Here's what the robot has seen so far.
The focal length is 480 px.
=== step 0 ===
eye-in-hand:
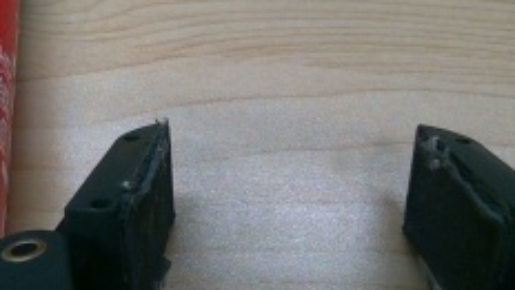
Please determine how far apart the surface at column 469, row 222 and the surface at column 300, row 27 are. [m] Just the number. 0.081
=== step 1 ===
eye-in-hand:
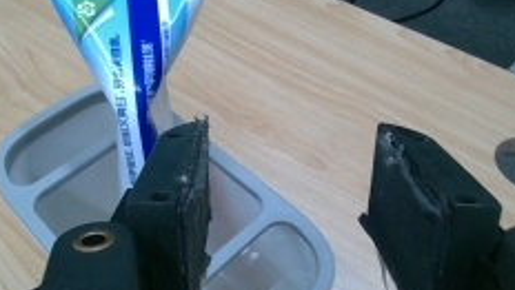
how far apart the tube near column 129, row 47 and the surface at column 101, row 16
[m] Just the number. 0.015
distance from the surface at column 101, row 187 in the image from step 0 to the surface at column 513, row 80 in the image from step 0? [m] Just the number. 0.112
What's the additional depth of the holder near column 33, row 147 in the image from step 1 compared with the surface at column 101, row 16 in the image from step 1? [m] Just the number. 0.052
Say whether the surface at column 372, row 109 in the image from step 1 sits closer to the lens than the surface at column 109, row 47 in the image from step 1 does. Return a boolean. False
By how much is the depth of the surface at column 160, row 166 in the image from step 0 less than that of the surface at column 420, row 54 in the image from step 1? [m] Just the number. 0.328
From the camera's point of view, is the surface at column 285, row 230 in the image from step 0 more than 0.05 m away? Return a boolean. True
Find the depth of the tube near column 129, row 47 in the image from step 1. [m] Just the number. 0.169
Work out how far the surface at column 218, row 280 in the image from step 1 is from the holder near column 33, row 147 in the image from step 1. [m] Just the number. 0.107
